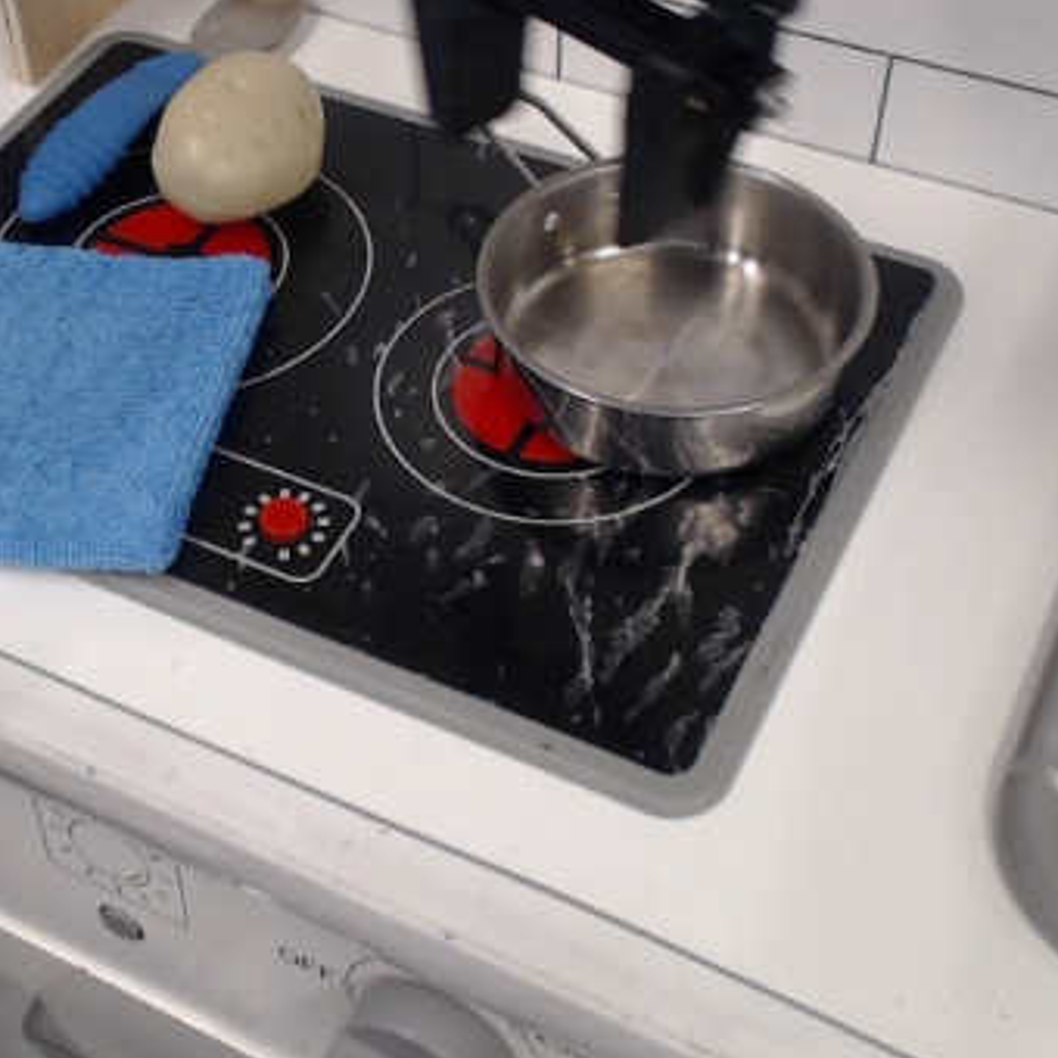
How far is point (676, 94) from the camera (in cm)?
36.8
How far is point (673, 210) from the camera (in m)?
0.404
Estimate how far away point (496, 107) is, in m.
0.440
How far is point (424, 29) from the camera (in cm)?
41.9
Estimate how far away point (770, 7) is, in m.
0.353
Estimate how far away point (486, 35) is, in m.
0.424
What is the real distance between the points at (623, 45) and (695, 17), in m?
0.021
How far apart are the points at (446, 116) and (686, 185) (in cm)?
6.1
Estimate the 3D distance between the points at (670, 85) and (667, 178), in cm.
2.3
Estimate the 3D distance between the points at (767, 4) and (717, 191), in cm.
6.1
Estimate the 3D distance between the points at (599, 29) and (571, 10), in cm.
0.8
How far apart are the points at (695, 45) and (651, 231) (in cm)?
4.4
